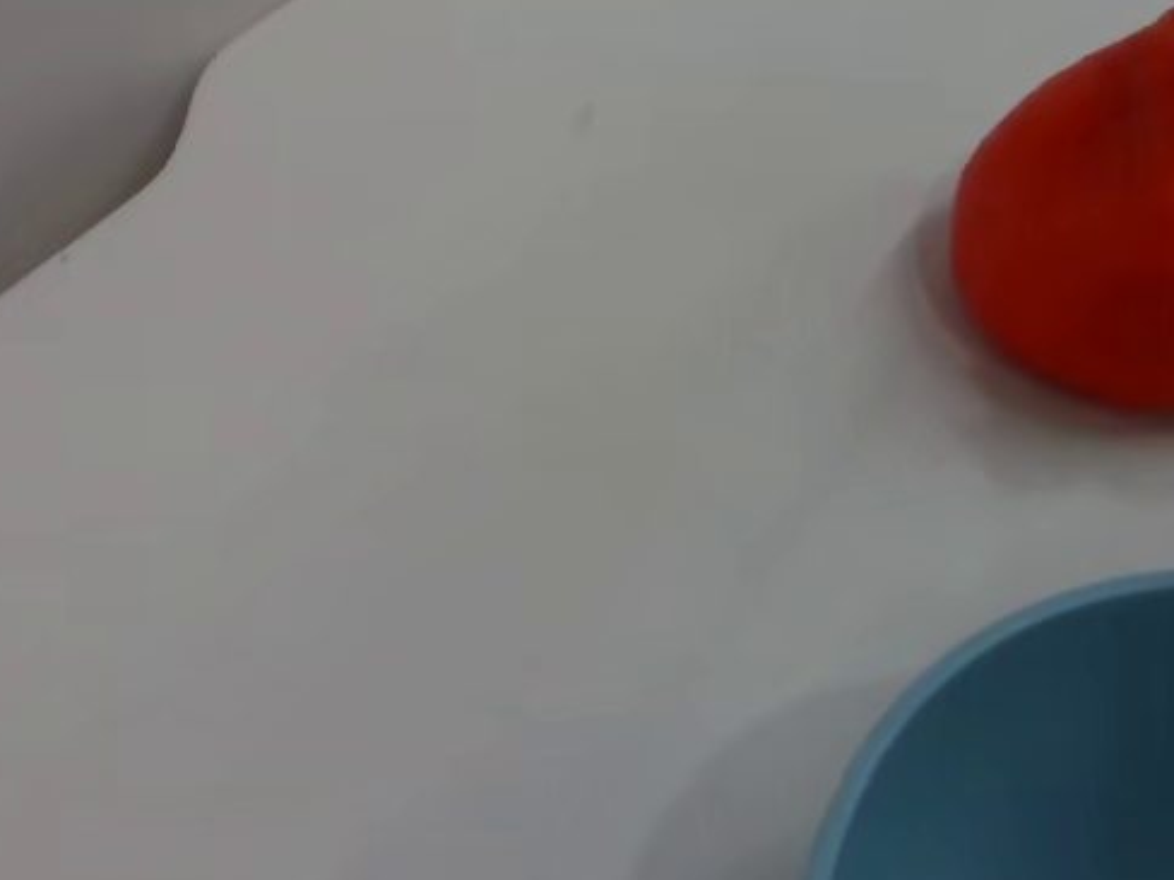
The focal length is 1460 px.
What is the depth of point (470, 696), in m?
0.285
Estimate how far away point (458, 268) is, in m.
0.360
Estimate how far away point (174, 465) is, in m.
0.322
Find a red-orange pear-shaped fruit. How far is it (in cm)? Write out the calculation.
Pixel: (1129, 217)
Endpoints: (1121, 42), (1121, 407)
Span in the image = 407 - 42 = 365 px
Actual span ≈ 7.9 cm
Distance = focal length × actual span / span in the image = 1460 × 7.9 / 365 = 31.6 cm
